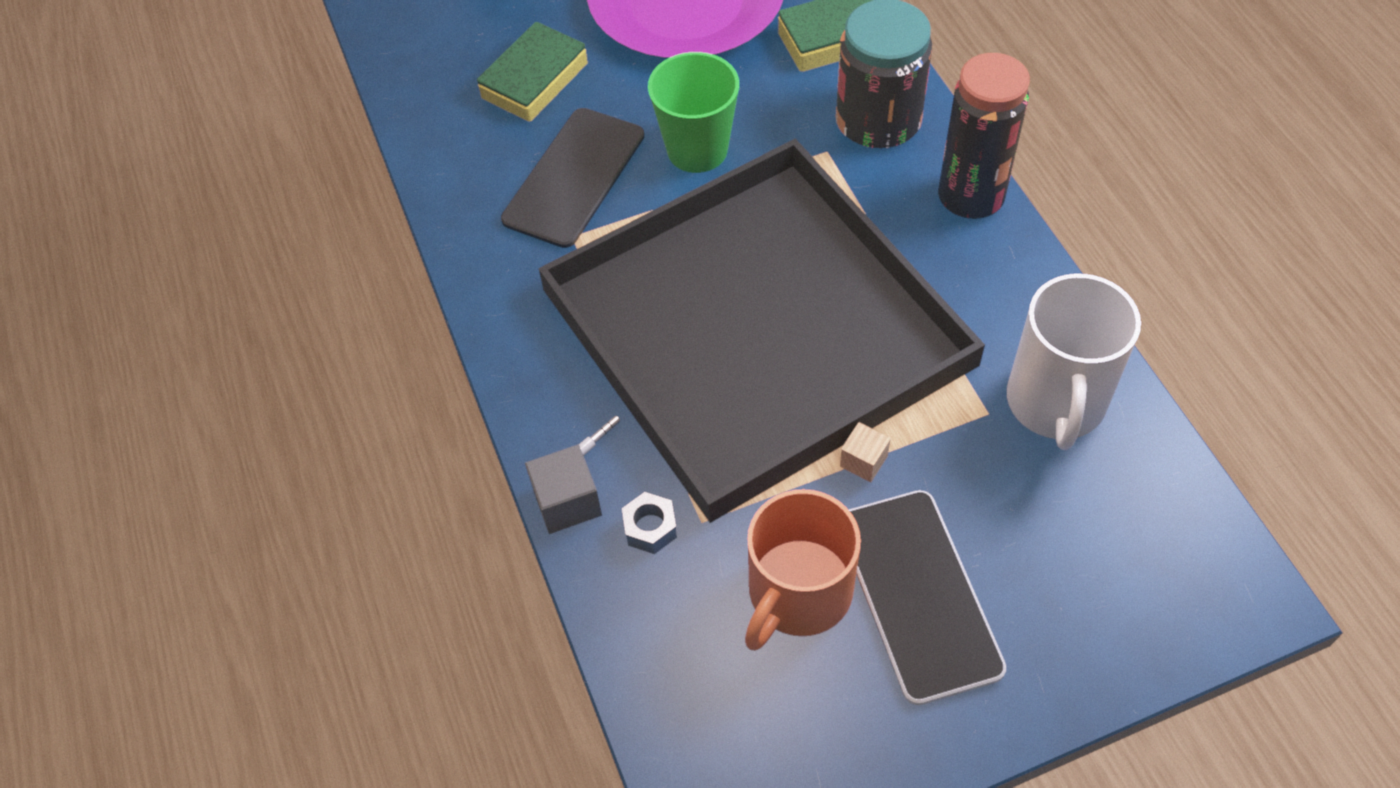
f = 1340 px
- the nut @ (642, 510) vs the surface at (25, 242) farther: The surface at (25, 242).
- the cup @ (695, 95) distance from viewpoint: 1240 millimeters.
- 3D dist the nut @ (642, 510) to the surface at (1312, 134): 1732 millimeters.
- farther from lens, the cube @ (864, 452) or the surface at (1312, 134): The surface at (1312, 134).
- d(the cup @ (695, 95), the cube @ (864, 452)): 399 millimeters.
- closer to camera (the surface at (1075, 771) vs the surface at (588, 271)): The surface at (588, 271).
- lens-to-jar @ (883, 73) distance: 1166 millimeters.
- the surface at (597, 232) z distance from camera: 1209 millimeters.
